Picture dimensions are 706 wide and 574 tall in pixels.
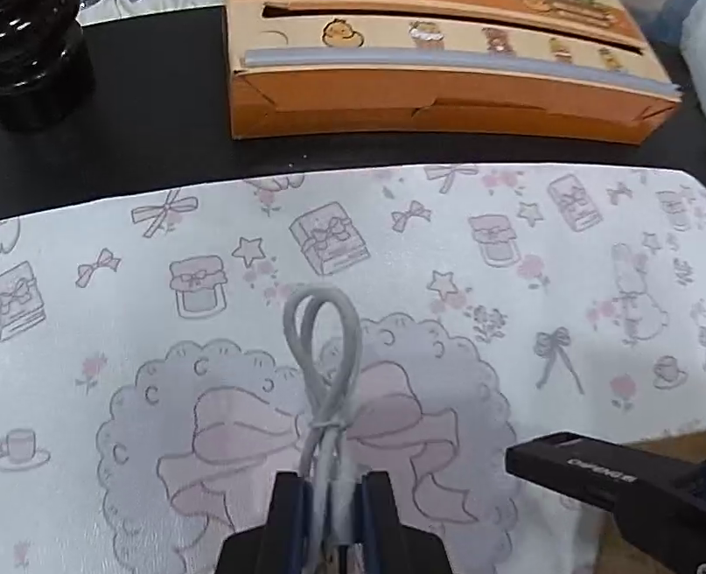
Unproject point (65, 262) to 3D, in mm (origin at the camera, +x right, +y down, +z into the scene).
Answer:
(-162, -18, 274)

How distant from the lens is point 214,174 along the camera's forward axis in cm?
31.2

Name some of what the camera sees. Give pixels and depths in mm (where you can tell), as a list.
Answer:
- bundled white USB cable [325,383]
- orange carton [442,59]: 294 mm

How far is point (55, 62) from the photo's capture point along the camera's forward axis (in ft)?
0.901

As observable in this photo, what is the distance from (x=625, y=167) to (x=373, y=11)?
0.762 feet

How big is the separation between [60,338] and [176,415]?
0.257 ft

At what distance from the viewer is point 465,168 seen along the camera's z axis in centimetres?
34.8

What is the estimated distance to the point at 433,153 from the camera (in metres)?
0.347

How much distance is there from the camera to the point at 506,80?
1.017 feet

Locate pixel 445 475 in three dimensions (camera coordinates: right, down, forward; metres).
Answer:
(0.050, 0.098, 0.268)

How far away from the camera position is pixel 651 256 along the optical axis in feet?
1.165

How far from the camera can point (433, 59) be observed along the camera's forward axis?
0.961ft

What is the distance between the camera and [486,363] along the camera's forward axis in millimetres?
297

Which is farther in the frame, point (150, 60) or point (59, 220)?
point (150, 60)

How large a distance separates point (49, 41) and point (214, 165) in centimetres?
13.1

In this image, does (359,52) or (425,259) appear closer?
(359,52)

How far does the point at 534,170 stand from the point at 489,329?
0.130 metres

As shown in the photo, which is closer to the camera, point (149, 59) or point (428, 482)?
point (428, 482)
